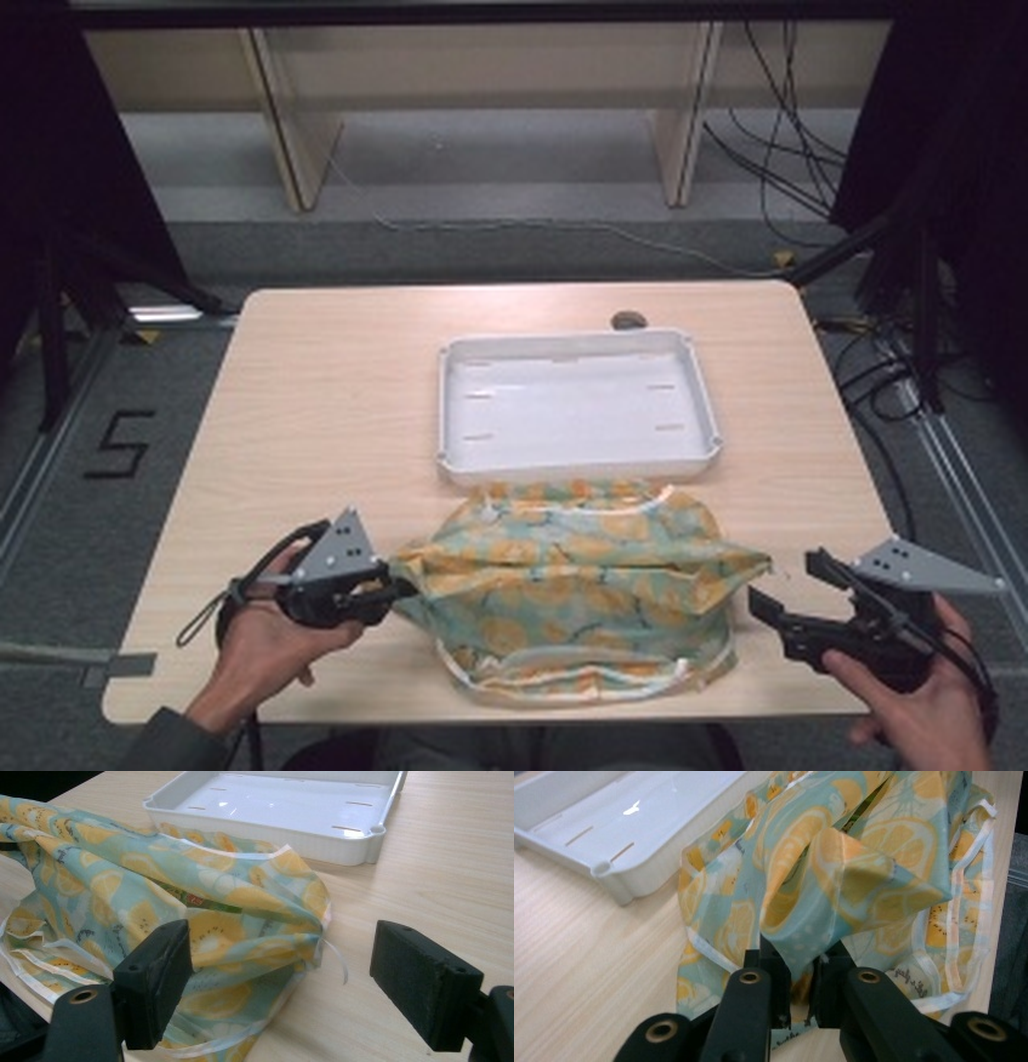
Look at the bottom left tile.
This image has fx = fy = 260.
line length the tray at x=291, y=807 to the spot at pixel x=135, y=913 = 29.1 centimeters
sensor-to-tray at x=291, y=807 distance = 37.3 centimeters
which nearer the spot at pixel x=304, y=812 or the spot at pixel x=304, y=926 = the spot at pixel x=304, y=926
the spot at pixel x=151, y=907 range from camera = 16.1 centimeters
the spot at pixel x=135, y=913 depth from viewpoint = 15.9 centimeters
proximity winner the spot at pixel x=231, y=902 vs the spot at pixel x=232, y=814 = the spot at pixel x=231, y=902
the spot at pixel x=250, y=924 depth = 16.2 centimeters
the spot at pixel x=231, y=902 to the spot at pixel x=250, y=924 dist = 1.8 centimeters
